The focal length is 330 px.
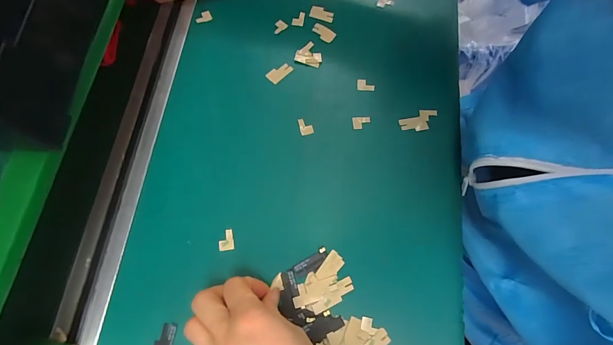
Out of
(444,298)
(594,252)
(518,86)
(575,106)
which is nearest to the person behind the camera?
(594,252)

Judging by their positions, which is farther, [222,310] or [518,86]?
[518,86]

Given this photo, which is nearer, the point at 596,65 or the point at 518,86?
the point at 596,65

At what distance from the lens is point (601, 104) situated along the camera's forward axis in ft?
0.696

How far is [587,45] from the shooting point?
0.222 m

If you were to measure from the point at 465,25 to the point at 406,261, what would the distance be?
1.533 feet

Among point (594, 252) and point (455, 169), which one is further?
point (455, 169)

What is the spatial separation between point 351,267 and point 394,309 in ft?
0.214

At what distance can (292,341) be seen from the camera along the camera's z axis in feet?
0.701

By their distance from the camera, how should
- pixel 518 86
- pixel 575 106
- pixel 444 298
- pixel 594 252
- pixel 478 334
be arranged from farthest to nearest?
pixel 478 334, pixel 444 298, pixel 518 86, pixel 575 106, pixel 594 252

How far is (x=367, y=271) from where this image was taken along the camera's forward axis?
1.271ft

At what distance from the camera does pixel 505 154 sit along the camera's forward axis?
24.2cm

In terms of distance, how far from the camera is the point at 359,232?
1.317 feet

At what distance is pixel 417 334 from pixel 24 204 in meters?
0.356

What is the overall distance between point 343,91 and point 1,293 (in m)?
0.318

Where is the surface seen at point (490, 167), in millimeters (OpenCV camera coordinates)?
(139, -4, 246)

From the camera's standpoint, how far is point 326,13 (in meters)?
0.378

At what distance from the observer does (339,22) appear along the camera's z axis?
1.231 feet

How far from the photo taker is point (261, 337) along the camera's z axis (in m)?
0.210

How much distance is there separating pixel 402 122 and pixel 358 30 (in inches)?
4.79

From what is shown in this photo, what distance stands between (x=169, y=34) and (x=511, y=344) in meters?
0.542

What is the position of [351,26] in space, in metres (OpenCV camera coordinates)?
(0.052, -0.167, 0.377)

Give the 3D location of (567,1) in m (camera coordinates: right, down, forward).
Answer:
(0.184, -0.120, 0.231)
